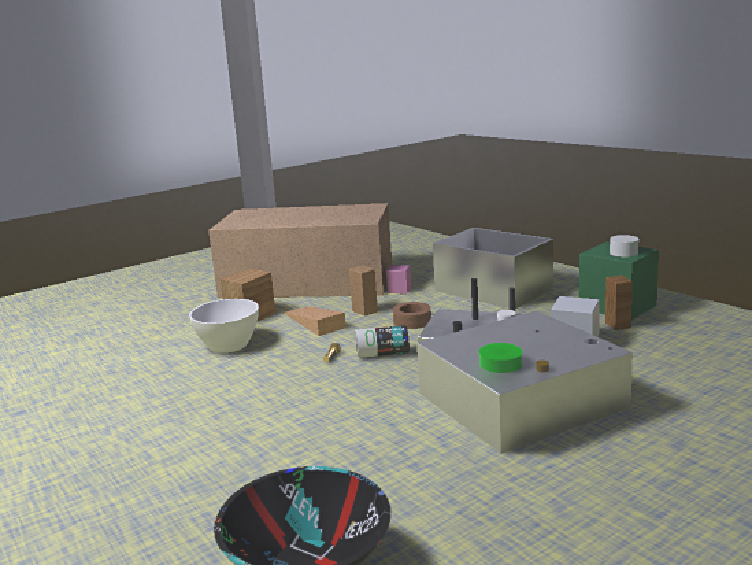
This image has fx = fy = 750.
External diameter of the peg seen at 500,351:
4 cm
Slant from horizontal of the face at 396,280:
90°
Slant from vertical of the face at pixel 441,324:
90°
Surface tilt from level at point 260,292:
90°
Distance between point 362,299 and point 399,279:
10 cm
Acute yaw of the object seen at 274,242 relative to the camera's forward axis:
82°
